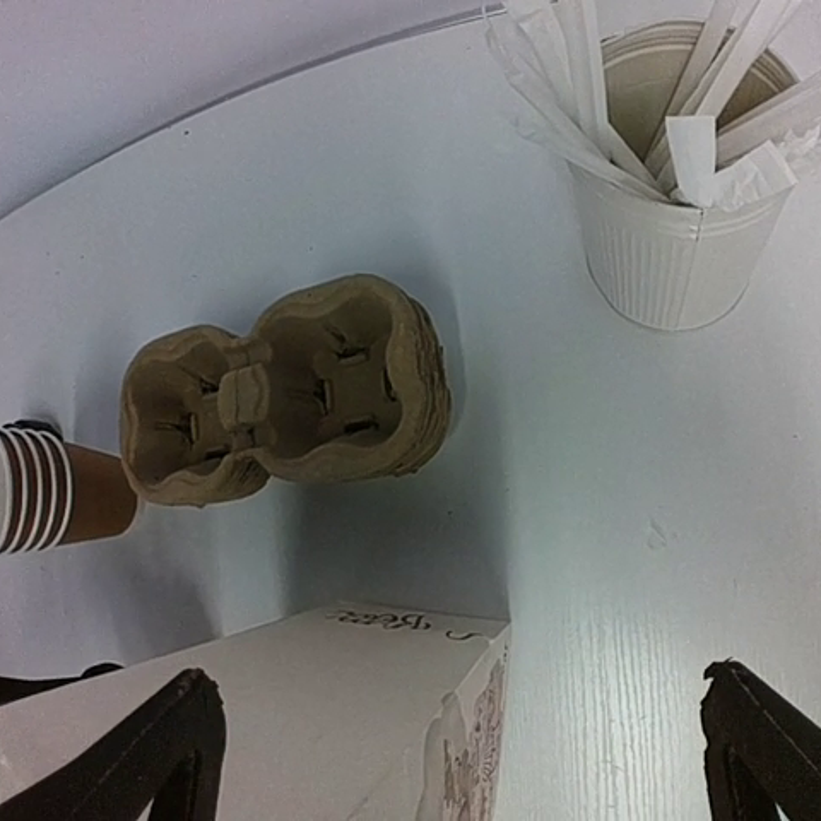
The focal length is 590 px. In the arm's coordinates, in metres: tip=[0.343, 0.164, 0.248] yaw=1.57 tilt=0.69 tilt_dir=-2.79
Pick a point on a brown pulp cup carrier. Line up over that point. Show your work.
Brown pulp cup carrier: at (330, 394)
Spot straight below the gripper: (578, 571)
Error right in the image ≈ -0.135 m
Error up in the image ≈ 0.106 m
Image right, in the arm's axes = (cos(yaw), sin(yaw)) = (cos(1.57), sin(1.57)) = (0.001, 1.000)
Image up, in the arm's axes = (-sin(yaw), cos(yaw)) = (-1.000, 0.001)
Move = error right · image right + error up · image up = -0.135 · (0.001, 1.000) + 0.106 · (-1.000, 0.001) = (-0.106, -0.135) m
Goal = tip + move = (0.343, 0.164) + (-0.106, -0.135) = (0.237, 0.029) m
Distance to move = √((-0.106)² + (-0.135)²) = 0.172 m
Lined up to begin with (within 0.02 m)? 0.172 ≥ 0.02, so no
